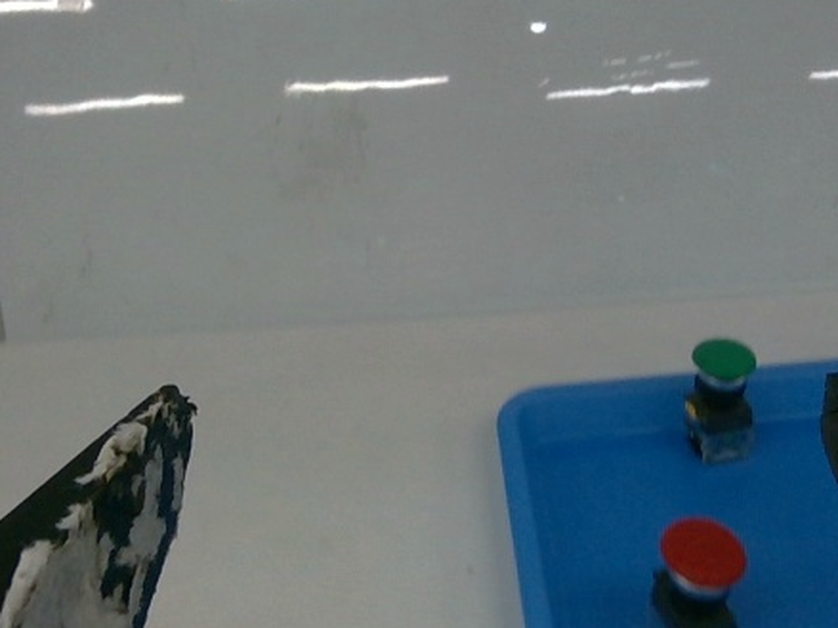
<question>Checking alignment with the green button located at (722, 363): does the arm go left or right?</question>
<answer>Should be right.</answer>
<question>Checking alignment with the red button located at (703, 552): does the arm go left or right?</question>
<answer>Should be right.</answer>
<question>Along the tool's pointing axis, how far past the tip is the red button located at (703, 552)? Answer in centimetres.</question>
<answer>The red button located at (703, 552) is 14.9 cm ahead.</answer>
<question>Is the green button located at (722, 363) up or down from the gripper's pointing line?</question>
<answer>For pointing at the green button located at (722, 363), the required vertical shift in the gripper frame is down.</answer>
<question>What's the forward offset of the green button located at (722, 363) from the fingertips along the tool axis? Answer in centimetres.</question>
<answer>Approximately 28.4 cm.</answer>
